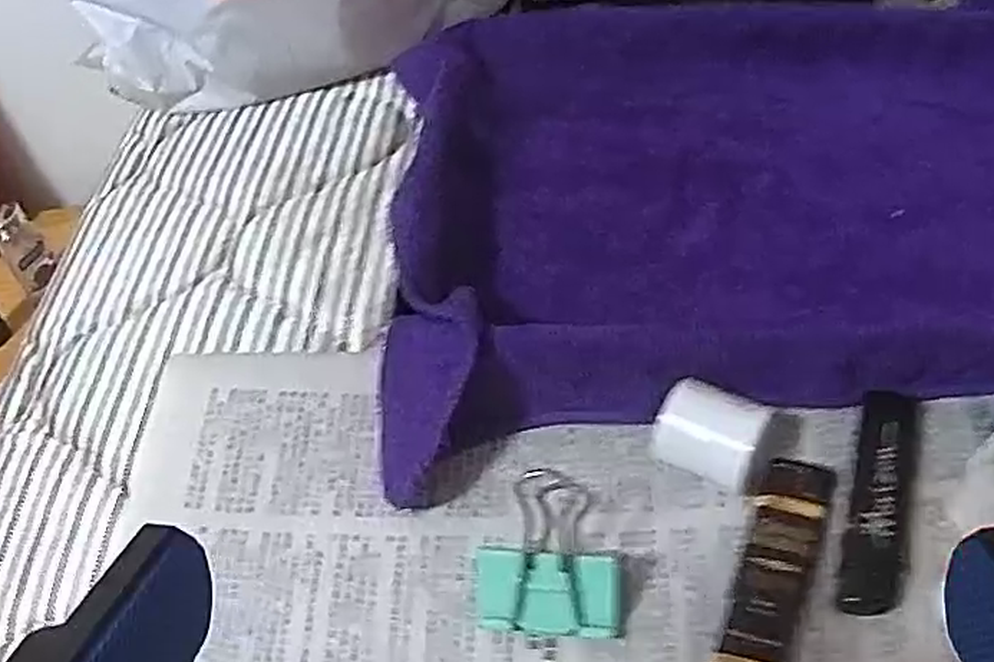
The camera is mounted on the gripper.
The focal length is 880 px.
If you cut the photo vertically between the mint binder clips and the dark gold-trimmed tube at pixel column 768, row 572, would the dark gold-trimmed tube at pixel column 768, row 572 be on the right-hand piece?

yes

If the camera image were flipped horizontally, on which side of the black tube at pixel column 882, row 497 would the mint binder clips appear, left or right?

right

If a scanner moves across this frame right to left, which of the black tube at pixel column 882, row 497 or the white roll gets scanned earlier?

the black tube

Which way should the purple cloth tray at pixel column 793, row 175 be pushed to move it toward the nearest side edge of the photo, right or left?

right

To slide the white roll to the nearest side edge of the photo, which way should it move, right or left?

right

